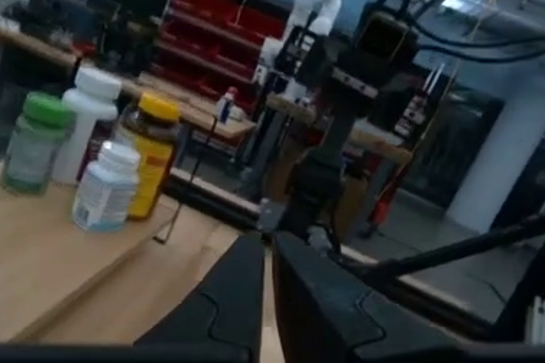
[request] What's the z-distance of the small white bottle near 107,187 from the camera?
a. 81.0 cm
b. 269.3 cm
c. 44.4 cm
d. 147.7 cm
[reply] c. 44.4 cm
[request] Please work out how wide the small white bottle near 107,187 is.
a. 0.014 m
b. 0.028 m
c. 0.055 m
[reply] c. 0.055 m
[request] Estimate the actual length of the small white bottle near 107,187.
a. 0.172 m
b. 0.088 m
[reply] b. 0.088 m
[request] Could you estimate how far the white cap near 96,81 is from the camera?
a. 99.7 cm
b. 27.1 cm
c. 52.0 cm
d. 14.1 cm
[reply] c. 52.0 cm
